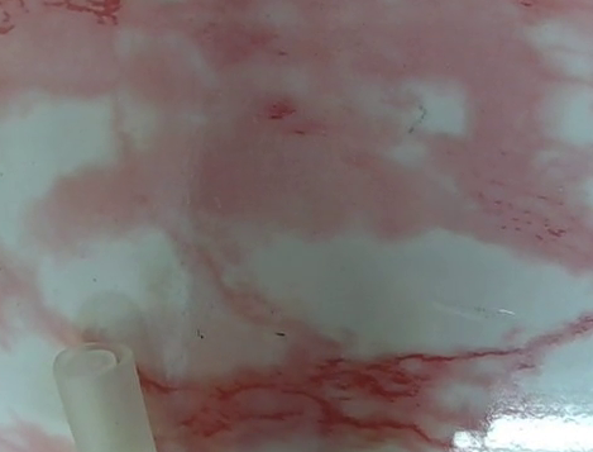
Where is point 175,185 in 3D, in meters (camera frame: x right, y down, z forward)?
(-0.019, -0.006, 0.084)

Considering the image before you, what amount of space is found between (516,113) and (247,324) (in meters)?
0.06

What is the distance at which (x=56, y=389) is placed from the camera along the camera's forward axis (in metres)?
0.10

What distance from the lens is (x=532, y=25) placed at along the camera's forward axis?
70 mm

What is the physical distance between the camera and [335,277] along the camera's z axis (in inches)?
3.31

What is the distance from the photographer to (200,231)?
0.280 feet

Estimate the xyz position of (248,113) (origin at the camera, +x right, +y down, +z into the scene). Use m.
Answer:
(-0.007, -0.017, 0.079)

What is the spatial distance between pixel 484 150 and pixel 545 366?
0.128 ft

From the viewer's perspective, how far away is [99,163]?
8.5cm

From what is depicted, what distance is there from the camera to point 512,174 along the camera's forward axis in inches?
3.00

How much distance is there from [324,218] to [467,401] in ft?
0.14

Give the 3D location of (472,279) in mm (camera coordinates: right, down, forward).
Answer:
(28, 8, 81)

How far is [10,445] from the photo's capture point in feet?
0.35

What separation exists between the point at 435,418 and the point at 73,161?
0.08 metres

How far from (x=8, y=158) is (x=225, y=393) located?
0.191 feet

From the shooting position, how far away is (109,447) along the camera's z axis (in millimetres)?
89

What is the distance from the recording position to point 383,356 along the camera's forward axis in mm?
86
